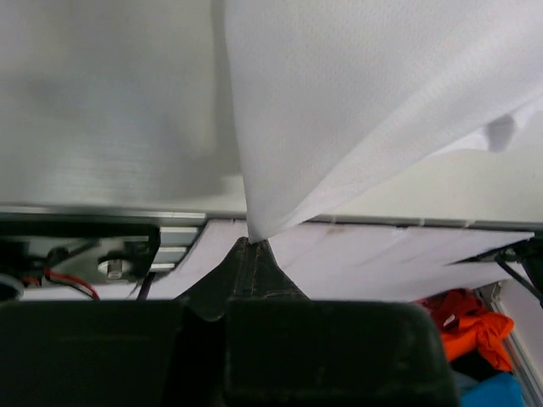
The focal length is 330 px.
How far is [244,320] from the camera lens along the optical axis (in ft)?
0.11

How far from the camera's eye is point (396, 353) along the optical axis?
1.22 inches

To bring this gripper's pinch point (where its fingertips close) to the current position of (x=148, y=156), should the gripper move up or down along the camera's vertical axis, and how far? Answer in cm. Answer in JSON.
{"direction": "up", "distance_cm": 3.7}

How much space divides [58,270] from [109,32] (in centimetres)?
16.4

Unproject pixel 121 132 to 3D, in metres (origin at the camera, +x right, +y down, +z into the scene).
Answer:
(-0.052, -0.027, 0.121)

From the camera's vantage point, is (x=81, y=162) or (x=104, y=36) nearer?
(x=104, y=36)

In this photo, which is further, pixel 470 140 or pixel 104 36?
pixel 470 140

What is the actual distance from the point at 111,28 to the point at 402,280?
0.48m

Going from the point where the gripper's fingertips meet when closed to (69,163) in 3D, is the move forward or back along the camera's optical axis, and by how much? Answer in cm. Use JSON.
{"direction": "back", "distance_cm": 2.0}

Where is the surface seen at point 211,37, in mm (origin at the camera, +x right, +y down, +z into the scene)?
(-15, -49, 96)

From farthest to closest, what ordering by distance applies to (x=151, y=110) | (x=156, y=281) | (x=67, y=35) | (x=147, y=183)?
(x=156, y=281) → (x=147, y=183) → (x=151, y=110) → (x=67, y=35)

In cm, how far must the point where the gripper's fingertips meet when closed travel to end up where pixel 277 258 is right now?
12.2

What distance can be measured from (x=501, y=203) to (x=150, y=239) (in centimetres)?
28.0

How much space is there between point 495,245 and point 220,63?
0.42 meters

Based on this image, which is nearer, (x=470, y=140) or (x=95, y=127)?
(x=95, y=127)

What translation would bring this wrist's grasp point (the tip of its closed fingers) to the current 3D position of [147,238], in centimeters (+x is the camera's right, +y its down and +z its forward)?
(-6.2, 0.1, 3.9)

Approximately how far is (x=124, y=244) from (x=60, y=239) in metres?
0.03

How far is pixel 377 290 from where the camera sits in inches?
20.21

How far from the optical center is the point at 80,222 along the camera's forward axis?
171mm

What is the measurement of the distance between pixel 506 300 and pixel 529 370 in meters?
0.14

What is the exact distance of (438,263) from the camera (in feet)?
1.38

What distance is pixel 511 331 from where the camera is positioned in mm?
723

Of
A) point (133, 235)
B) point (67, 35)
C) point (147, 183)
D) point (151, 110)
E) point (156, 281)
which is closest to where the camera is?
point (67, 35)

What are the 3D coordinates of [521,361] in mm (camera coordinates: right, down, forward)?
(546, 330, 702)

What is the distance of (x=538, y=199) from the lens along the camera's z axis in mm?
290

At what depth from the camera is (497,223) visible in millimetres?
330

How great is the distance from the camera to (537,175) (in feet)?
0.79
